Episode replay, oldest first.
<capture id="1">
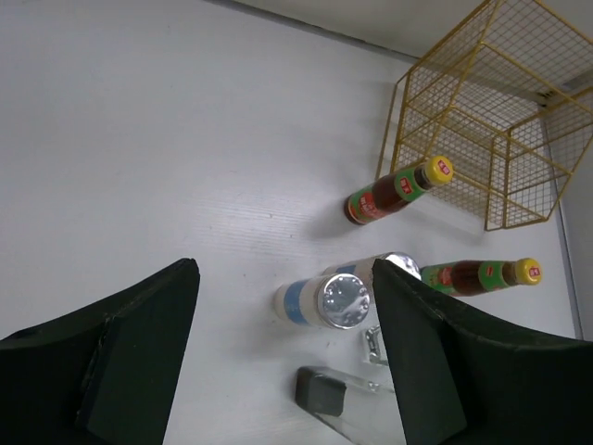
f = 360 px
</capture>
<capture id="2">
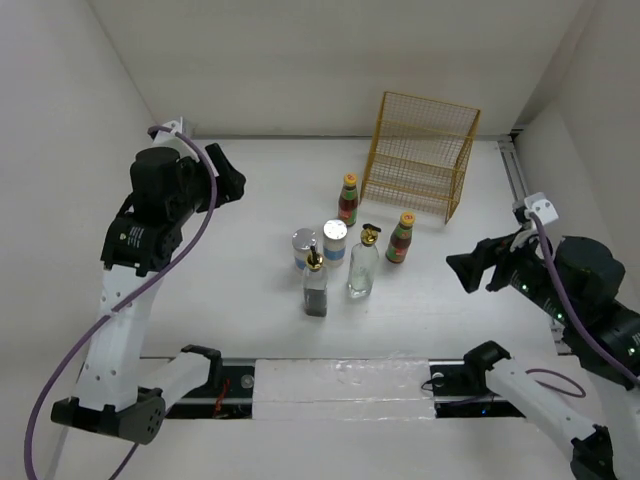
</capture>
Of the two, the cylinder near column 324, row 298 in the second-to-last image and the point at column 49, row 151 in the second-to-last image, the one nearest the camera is the cylinder near column 324, row 298 in the second-to-last image.
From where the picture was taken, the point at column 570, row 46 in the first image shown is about 0.717 metres away.
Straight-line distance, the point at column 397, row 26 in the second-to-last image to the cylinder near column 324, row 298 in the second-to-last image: 0.536 metres.
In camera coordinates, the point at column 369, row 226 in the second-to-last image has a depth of 0.585 metres.
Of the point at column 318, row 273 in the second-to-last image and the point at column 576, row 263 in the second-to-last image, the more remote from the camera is the point at column 576, row 263 in the second-to-last image.
